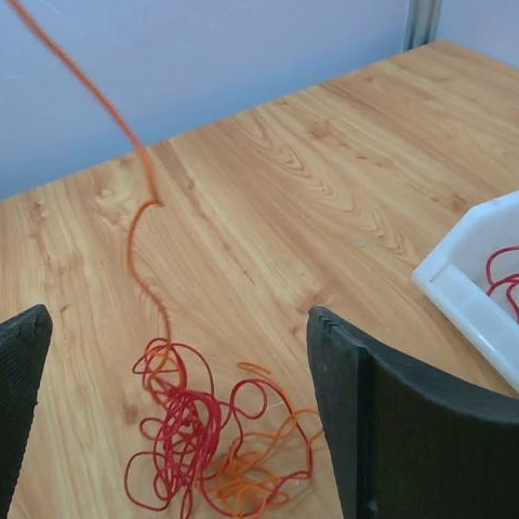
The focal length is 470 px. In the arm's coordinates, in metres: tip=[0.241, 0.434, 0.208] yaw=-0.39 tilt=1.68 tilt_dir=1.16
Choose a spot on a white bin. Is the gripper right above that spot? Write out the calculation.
White bin: pixel (479, 293)
Going straight down, the gripper lands at: (235, 518)
Error right in the picture ≈ 0.178 m
Error up in the picture ≈ 0.115 m
Picture right, in the arm's axes = (cos(yaw), sin(yaw)) = (cos(-0.39), sin(-0.39)) = (0.925, -0.380)
Picture up, in the arm's axes = (-sin(yaw), cos(yaw)) = (0.380, 0.925)
Move = error right × picture right + error up × picture up = 0.178 × (0.925, -0.380) + 0.115 × (0.380, 0.925) = (0.208, 0.039) m
Target = tip + move = (0.241, 0.434) + (0.208, 0.039) = (0.449, 0.473) m
Length of the move = √(0.208² + 0.039²) = 0.212 m
Lined up (within 0.02 m)? 0.212 ≥ 0.02, so no
